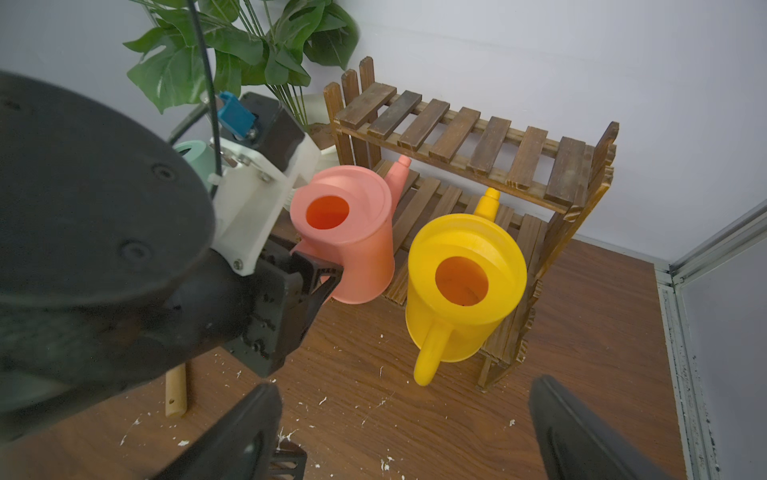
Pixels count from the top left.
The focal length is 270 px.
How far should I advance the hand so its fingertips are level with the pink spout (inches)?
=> 9.7 inches
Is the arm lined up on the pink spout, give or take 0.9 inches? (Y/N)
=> Y
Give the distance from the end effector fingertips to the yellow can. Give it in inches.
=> 5.8 inches
